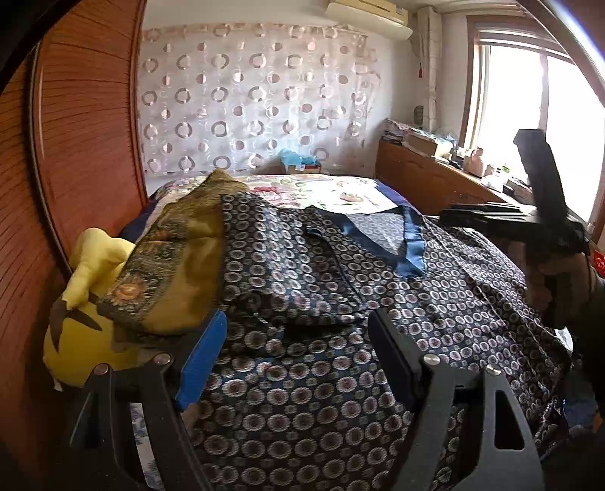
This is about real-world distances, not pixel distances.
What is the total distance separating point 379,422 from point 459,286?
0.808ft

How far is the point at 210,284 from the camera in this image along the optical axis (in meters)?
0.209

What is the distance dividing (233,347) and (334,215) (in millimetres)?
314

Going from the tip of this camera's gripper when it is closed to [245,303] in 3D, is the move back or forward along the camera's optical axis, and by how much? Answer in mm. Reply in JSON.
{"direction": "forward", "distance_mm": 47}

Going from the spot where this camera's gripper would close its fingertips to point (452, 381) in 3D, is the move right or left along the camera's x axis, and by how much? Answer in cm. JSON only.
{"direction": "right", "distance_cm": 5.1}

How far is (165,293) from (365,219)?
1.146ft

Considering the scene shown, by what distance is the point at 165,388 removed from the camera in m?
0.056

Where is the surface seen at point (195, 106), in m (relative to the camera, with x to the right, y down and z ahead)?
(-0.819, -1.200, 1.474)

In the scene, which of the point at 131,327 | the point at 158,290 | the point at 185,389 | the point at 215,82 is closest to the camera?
the point at 185,389

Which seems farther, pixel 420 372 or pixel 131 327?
pixel 131 327

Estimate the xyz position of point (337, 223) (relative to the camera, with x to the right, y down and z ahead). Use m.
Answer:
(0.070, -0.055, 0.397)

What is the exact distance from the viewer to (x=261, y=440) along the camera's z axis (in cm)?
12.1

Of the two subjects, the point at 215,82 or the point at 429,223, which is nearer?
the point at 429,223

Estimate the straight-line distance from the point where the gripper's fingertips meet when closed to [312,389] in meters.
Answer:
0.077

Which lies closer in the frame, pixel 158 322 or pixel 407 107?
pixel 158 322

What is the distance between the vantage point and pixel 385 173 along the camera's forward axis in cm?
206.0

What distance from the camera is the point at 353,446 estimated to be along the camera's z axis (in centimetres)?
12.1

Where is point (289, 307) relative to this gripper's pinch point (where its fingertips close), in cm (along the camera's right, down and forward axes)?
(-0.6, 0.9, 6.0)

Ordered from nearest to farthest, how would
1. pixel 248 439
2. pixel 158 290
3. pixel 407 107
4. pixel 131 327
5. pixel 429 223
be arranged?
pixel 248 439 → pixel 131 327 → pixel 158 290 → pixel 429 223 → pixel 407 107

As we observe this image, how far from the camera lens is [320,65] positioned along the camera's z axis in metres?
1.490

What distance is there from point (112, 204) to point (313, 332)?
89.9 cm

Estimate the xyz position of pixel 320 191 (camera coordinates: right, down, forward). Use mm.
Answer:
(123, -341, 1217)

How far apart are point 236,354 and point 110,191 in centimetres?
88.7

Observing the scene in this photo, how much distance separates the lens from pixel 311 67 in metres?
1.491

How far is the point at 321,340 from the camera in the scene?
0.202m

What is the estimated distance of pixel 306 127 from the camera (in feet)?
6.003

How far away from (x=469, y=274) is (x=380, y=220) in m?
0.196
